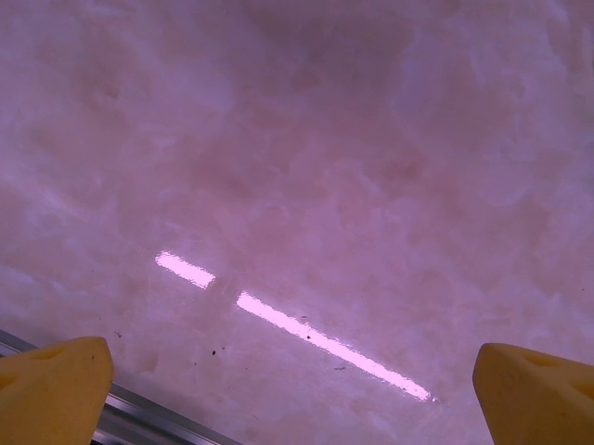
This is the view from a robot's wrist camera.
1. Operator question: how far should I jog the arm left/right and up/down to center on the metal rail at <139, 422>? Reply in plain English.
Getting the TCP in line with the metal rail at <139, 422> takes 0.095 metres to the left and 0.136 metres down.
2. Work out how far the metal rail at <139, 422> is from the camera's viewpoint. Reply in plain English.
The z-distance from the camera to the metal rail at <139, 422> is 0.224 metres.
